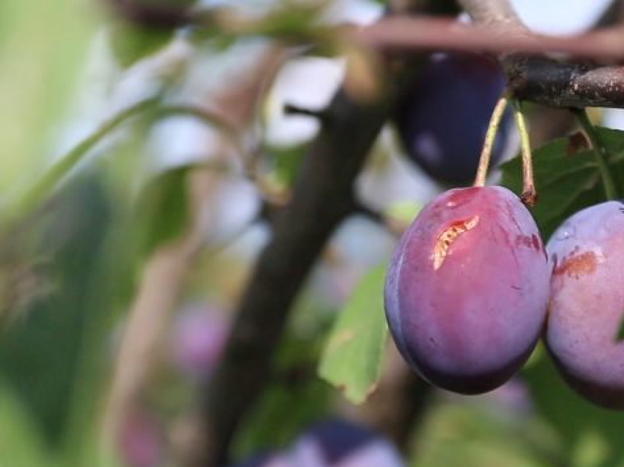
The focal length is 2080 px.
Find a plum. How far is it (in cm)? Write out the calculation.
Position in the image: (468, 289)
Endpoints: (453, 389), (482, 186)
Span in pixels = sqrt((482 - 453)**2 + (389 - 186)**2) = 205 px
True span ~ 4.1 cm
Depth = focal length * true span / span in pixels = 2080 * 4.1 / 205 = 41.6 cm
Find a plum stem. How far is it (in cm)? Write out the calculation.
Position in the image: (525, 156)
Endpoints: (517, 99), (530, 206)
Span in pixels = sqrt((530 - 517)**2 + (206 - 99)**2) = 108 px
True span ~ 2.3 cm
Depth = focal length * true span / span in pixels = 2080 * 2.3 / 108 = 44.3 cm
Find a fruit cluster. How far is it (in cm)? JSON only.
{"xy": [534, 294], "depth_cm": 42.3}
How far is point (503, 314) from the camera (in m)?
0.416
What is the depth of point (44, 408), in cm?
35.4
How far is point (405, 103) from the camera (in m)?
0.617
